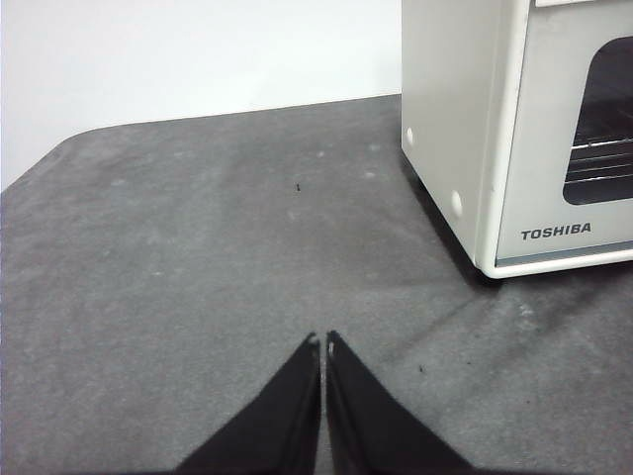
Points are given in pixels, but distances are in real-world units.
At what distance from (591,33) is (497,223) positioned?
0.333ft

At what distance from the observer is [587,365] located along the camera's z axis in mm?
246

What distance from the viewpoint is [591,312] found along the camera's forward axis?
278 millimetres

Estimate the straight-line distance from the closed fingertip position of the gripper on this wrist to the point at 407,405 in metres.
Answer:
0.13

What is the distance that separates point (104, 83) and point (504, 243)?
0.63 m

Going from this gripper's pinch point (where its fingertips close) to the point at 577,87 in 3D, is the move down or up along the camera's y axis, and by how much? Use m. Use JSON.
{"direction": "up", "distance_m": 0.099}

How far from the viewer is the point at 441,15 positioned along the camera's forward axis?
11.24 inches

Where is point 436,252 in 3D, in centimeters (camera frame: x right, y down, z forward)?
(8.7, 1.1, 34.8)

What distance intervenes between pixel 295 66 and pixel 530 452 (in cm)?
59.9

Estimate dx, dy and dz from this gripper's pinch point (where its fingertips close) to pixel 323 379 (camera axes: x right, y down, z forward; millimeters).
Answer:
(0, 29, 44)

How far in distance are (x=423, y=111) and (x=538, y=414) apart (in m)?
0.23

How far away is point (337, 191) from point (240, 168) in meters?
0.14

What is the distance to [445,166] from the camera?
0.31m

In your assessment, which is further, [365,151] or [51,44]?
[51,44]

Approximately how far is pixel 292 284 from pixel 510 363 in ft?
0.51

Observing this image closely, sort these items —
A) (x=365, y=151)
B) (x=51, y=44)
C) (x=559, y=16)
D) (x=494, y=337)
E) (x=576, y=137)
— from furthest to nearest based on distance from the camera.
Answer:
(x=51, y=44)
(x=365, y=151)
(x=494, y=337)
(x=576, y=137)
(x=559, y=16)

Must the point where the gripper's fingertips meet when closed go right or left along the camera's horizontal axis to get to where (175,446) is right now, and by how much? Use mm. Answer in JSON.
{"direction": "left", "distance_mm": 76}

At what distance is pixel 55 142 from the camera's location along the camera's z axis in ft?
2.32

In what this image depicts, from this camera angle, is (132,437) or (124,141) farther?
(124,141)

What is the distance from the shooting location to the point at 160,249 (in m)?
0.39

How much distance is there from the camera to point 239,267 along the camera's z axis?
35.7 cm

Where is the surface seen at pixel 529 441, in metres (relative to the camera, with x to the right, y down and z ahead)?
(0.097, 0.097, 0.214)

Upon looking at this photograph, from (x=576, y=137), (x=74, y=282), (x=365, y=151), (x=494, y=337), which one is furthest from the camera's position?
(x=365, y=151)

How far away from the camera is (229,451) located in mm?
69

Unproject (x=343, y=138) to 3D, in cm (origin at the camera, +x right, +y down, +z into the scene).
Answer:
(2.5, -12.7, 56.8)

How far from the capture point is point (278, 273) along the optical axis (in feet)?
1.13
